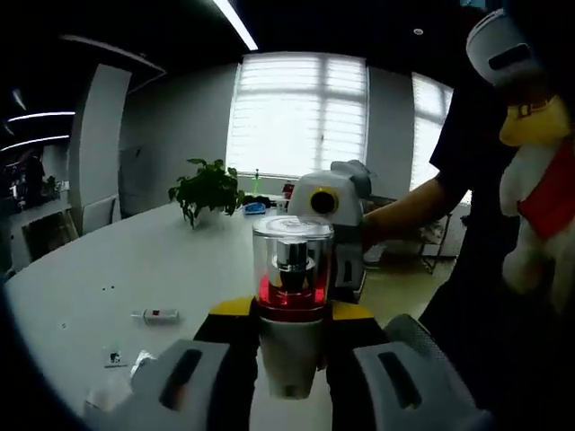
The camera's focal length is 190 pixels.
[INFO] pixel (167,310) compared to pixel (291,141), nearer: pixel (167,310)
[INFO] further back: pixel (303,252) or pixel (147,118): pixel (147,118)
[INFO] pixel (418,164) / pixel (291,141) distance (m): 1.7
